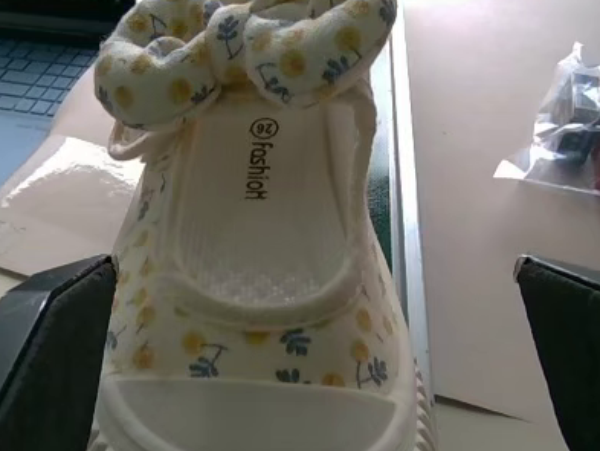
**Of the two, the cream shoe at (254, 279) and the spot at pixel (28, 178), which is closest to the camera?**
the cream shoe at (254, 279)

